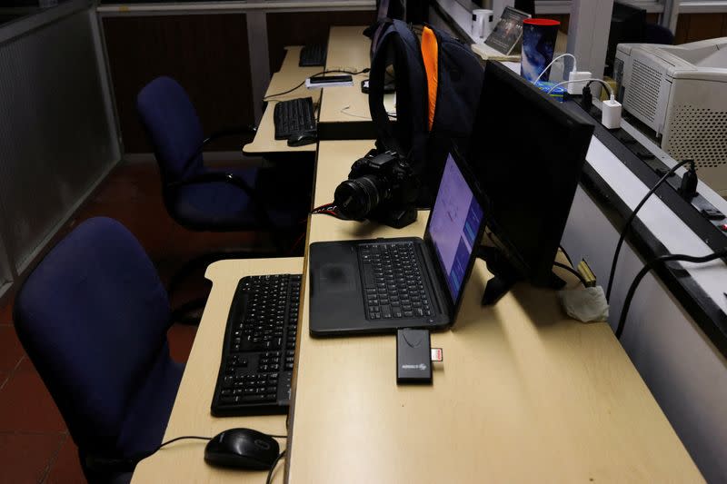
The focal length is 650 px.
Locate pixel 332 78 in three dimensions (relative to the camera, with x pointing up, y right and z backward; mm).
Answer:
(773, -148, -3049)

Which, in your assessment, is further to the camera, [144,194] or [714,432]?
[144,194]

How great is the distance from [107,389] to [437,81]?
1091 mm

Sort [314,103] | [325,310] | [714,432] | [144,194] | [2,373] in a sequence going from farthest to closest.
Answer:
1. [144,194]
2. [314,103]
3. [2,373]
4. [325,310]
5. [714,432]

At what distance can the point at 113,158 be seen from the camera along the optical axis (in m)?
4.32

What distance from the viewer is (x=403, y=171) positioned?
5.44 ft

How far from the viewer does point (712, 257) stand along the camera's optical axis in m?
1.14

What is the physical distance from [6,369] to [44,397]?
27cm

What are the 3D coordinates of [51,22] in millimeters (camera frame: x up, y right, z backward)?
(1194, -1694, -3504)

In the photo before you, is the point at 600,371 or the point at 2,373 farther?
the point at 2,373

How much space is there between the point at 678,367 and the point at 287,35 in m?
3.68

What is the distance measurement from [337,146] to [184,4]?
247 centimetres

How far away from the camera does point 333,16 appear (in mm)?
4301

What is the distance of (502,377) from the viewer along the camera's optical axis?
1.15 metres

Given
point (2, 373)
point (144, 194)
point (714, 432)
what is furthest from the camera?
point (144, 194)

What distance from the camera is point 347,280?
142cm

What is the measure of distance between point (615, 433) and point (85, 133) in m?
3.66

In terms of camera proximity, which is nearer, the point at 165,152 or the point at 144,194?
the point at 165,152

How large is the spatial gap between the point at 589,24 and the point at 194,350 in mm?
1562

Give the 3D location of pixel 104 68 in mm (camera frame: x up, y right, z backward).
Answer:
(1129, -1682, -4199)

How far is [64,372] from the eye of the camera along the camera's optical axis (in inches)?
48.9

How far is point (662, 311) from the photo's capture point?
1.21 m

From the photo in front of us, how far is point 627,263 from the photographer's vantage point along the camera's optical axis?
4.45ft
